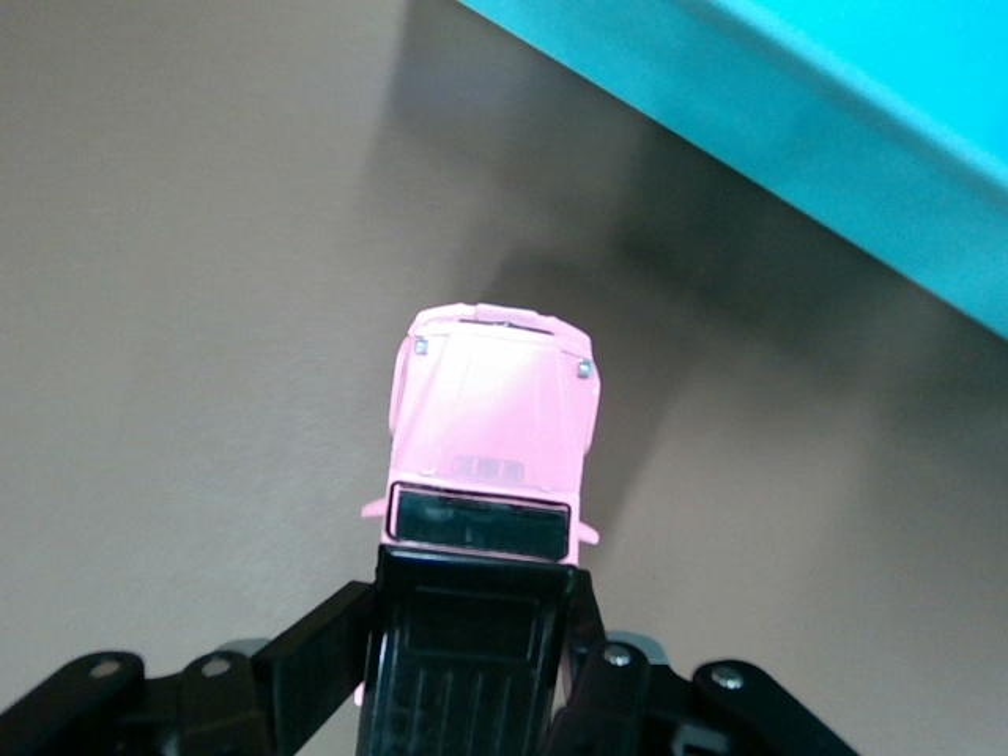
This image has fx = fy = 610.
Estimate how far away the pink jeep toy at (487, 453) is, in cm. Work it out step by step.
Actual size ≈ 5.6 cm
Edge pixels: (477, 551), (503, 307)
Size in the image = √((503 - 477)² + (551 - 307)²) = 245 px
Distance = focal length · actual size / size in the image = 610 · 5.6 / 245 = 13.9 cm
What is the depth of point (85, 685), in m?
0.096
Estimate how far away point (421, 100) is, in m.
0.199
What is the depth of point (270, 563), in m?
0.222
